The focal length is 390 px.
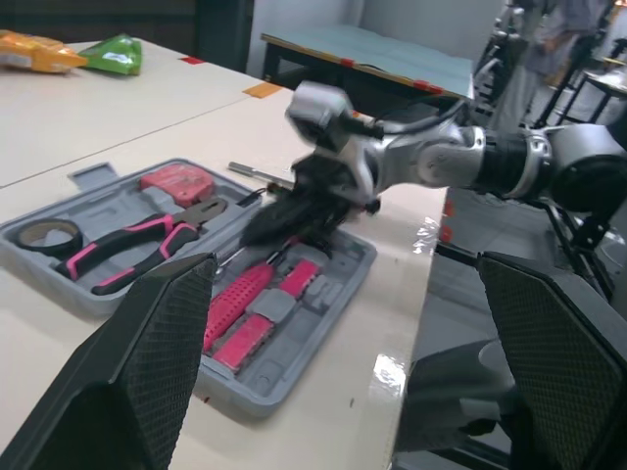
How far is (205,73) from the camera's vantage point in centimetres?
79.7

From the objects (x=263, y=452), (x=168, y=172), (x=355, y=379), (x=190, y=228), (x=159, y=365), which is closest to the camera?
(x=159, y=365)

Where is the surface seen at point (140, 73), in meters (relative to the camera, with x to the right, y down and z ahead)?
(-0.326, -0.292, 0.705)

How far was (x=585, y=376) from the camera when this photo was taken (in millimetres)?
65

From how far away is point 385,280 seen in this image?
36.1cm

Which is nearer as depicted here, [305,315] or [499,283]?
[499,283]

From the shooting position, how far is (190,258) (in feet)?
0.293

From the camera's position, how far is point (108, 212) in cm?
33.0

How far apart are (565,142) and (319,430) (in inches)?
12.84

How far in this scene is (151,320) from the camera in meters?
0.066

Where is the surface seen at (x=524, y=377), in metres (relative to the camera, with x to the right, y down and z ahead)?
(0.043, 0.030, 0.079)

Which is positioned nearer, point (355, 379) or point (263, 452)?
point (263, 452)

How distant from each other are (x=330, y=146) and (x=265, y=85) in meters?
0.584

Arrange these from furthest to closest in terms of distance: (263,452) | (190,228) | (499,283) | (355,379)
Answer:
(190,228) → (355,379) → (263,452) → (499,283)

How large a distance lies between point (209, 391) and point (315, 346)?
7.2cm

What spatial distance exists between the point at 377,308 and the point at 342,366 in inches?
2.88

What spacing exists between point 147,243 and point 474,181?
0.973 feet

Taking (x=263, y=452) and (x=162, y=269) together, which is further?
(x=263, y=452)

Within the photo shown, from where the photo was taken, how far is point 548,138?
1.189ft

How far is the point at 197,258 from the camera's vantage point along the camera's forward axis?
3.52 inches

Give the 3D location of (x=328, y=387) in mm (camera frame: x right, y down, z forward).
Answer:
(8, 102, 252)

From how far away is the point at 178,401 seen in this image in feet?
0.248

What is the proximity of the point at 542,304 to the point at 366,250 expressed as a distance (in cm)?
28.3
